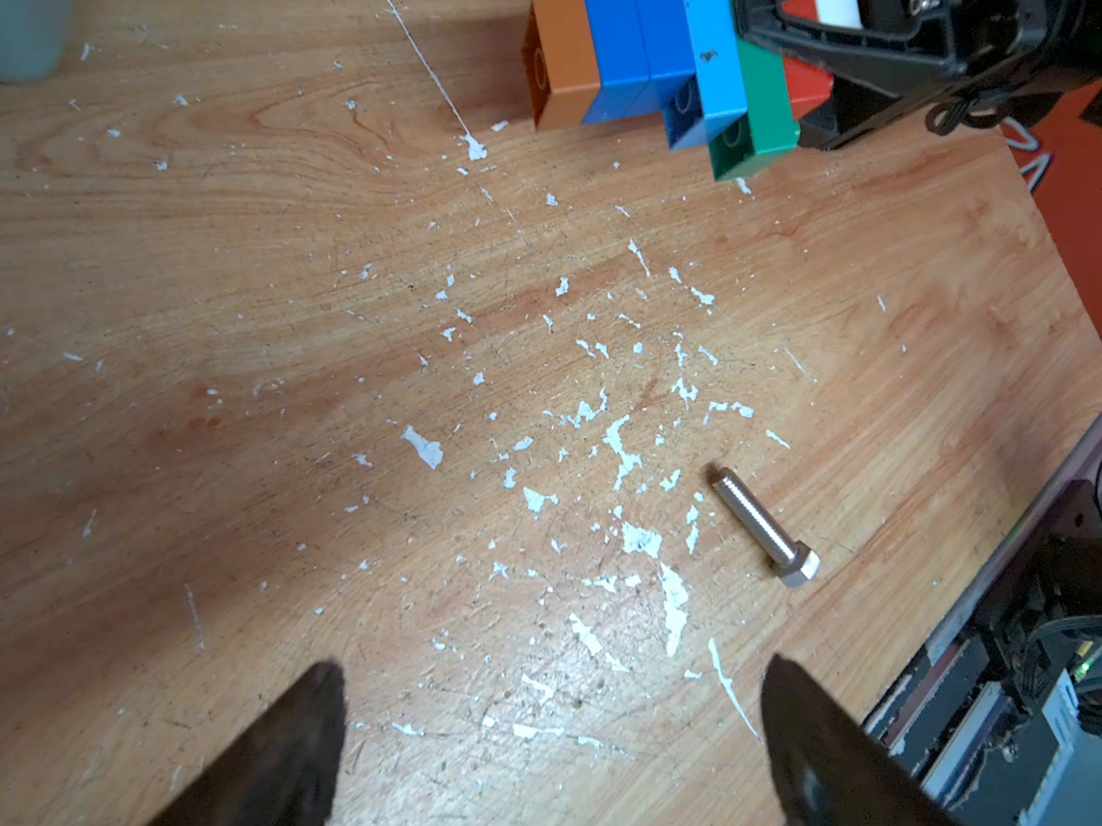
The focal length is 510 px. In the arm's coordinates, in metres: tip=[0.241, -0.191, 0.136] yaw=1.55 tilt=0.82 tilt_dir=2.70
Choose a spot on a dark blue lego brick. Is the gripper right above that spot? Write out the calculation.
Dark blue lego brick: at (612, 4)
Going straight down, the gripper lands at: (423, 609)
Gap right in the image ≈ 0.048 m
Gap up in the image ≈ 0.223 m
Image right, in the arm's axes = (cos(yaw), sin(yaw)) = (cos(1.55), sin(1.55)) = (0.021, 1.000)
Image up, in the arm's axes = (-sin(yaw), cos(yaw)) = (-1.000, 0.021)
Move = gap right · image right + gap up · image up = 0.048 · (0.021, 1.000) + 0.223 · (-1.000, 0.021) = (-0.222, 0.053) m
Target = tip + move = (0.241, -0.191) + (-0.222, 0.053) = (0.019, -0.138) m
Length of the move = √((-0.222)² + 0.053²) = 0.228 m
Lined up (within 0.02 m)? 0.228 ≥ 0.02, so no
